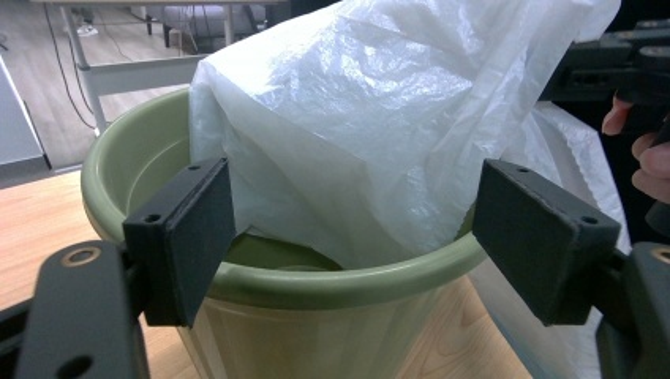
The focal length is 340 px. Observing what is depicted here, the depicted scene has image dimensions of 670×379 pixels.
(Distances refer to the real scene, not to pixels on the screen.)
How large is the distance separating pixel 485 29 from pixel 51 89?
9.640ft

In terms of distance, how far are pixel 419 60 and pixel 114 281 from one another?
17.6 centimetres

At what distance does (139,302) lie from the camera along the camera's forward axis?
0.070 metres

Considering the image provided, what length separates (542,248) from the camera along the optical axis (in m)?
0.078

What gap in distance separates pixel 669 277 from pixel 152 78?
80.69 inches

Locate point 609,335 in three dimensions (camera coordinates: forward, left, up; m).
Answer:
(0.066, -0.054, -0.028)

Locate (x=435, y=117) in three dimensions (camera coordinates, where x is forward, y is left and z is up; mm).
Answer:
(170, -50, 36)

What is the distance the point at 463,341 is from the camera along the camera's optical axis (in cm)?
31.3

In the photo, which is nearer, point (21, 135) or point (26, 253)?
point (26, 253)

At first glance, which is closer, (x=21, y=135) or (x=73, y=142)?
(x=21, y=135)

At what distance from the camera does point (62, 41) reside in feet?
10.294

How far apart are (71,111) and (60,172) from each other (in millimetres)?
729

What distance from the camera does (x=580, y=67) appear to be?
16.3 centimetres

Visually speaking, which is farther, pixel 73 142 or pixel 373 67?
pixel 73 142

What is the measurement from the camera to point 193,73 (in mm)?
1880

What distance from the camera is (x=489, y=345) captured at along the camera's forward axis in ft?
1.025

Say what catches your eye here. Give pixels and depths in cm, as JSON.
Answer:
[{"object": "white plastic bag", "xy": [372, 135], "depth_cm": 17.4}]

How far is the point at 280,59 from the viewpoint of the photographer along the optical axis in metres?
0.199
